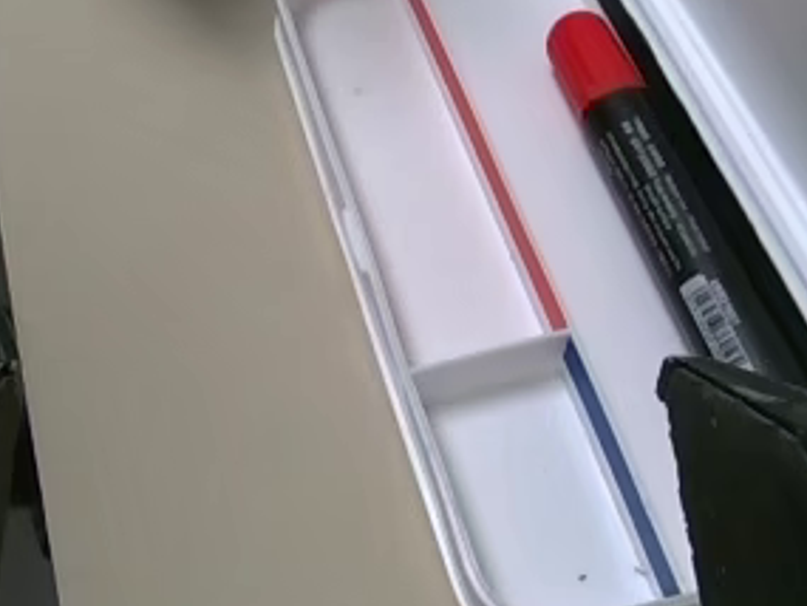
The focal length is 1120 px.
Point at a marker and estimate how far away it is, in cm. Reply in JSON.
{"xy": [709, 293], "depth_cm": 23.4}
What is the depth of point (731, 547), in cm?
10.4
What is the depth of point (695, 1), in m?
0.27
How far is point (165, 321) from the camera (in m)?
0.27
